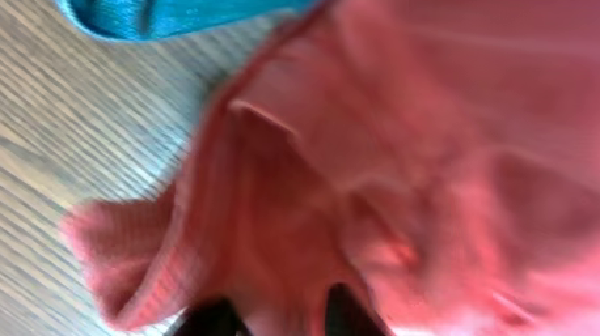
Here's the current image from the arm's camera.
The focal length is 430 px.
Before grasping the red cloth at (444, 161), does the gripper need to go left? No
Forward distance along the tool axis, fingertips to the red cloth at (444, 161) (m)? It's 0.017m.
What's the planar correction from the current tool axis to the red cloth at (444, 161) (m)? Move the gripper 0.038m to the right and 0.026m up.
